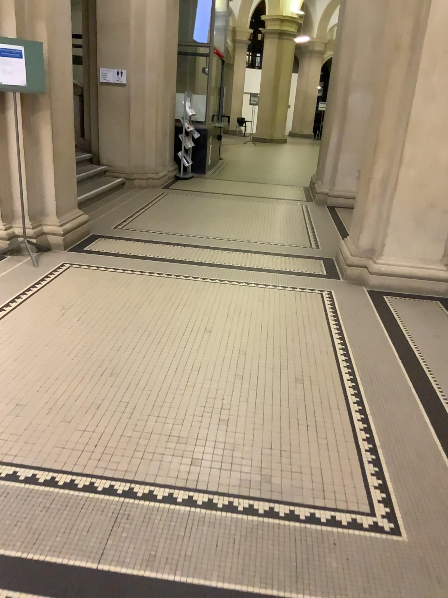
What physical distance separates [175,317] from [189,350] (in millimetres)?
487

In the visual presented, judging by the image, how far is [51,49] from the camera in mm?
4270

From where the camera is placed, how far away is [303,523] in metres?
1.87

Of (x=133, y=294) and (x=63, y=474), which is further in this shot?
(x=133, y=294)

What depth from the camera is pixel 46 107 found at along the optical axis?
4461 mm

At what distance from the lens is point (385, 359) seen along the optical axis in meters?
3.16

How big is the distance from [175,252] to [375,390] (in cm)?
272

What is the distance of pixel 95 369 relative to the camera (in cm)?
281

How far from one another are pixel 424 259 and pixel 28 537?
381 cm

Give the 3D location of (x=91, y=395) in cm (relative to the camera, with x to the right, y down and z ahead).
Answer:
(-69, 53, 257)

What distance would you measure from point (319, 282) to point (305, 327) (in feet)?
3.35

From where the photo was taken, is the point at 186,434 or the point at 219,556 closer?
the point at 219,556

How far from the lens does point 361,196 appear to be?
15.2 feet

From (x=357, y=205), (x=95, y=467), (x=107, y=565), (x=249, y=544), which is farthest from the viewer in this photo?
(x=357, y=205)

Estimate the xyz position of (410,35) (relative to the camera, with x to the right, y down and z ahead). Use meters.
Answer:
(1.47, -2.01, 3.87)

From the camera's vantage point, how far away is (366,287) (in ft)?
14.6

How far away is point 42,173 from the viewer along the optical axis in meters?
4.64

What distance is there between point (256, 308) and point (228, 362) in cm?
87

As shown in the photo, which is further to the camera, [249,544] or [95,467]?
[95,467]

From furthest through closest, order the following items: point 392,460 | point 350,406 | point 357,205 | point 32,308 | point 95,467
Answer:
point 357,205 → point 32,308 → point 350,406 → point 392,460 → point 95,467

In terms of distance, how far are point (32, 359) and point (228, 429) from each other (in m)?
1.25

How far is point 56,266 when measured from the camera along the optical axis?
14.4ft

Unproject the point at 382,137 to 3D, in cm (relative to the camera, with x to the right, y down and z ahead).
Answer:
(137, -132, 423)
